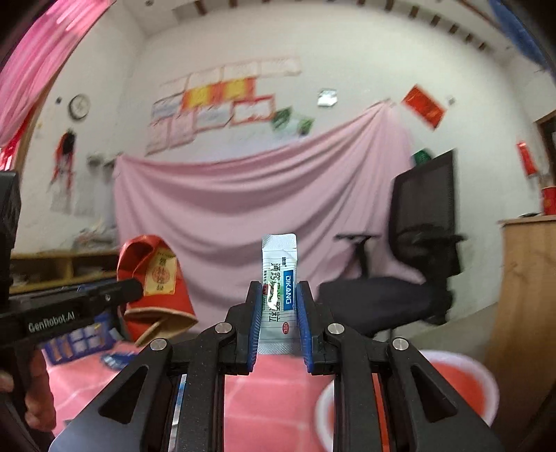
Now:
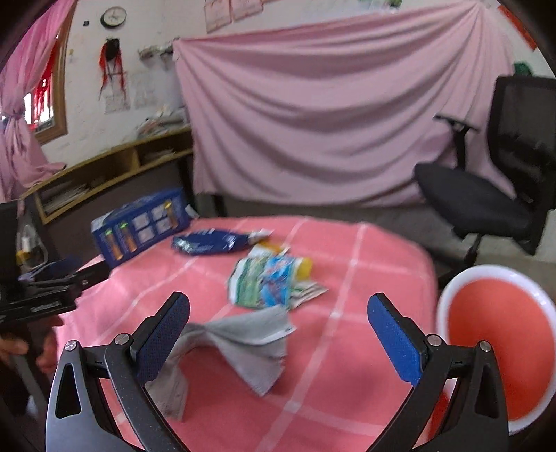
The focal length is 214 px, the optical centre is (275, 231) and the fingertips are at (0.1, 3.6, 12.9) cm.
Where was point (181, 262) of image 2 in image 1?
[108, 374]
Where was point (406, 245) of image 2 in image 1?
[294, 361]
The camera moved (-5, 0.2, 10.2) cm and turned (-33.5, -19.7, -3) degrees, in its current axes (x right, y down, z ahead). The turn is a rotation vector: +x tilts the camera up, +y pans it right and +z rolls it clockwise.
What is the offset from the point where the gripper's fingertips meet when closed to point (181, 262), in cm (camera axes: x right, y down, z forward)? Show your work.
Same point in image 1: (108, 374)
Lens distortion: too large to triangulate
Estimated depth: about 29.1 cm
Right of the camera: about -13.9 cm
Down from the camera: about 4.5 cm
From the fingertips = (right, down, depth) - fingertips = (-13.9, 4.5, 29.1) - (0.1, 3.6, 12.9) = (-14.0, 0.9, 16.2) cm
Is that point where the fingertips would close? no
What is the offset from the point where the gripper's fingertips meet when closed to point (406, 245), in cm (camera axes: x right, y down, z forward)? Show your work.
Same point in image 1: (294, 361)
Lens distortion: too large to triangulate
Estimated depth: about 28.9 cm
Right of the camera: about 20.4 cm
Down from the camera: about 2.1 cm
From the fingertips = (right, down, depth) - fingertips = (20.4, 2.1, 28.9) - (0.1, 3.6, 12.9) = (20.3, -1.5, 16.0) cm
Is that point where the fingertips would close? no
